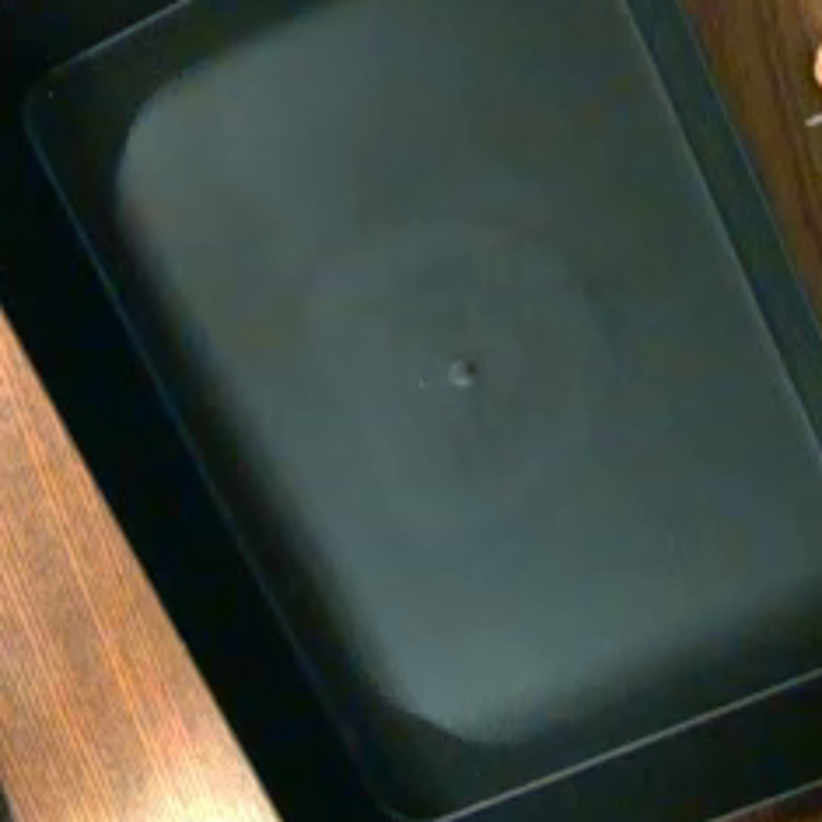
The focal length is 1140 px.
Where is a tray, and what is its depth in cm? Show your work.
Pixel: (330, 145)
Edge pixels: (113, 506), (768, 212)
Apparent span = √((768 − 113)² + (506 − 212)²) = 718 px
Physical span ≈ 19.3 cm
Distance = focal length × physical span ÷ apparent span = 1140 × 19.3 ÷ 718 = 30.6 cm
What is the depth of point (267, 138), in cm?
31.5
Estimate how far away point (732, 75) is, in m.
0.307
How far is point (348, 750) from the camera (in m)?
0.350
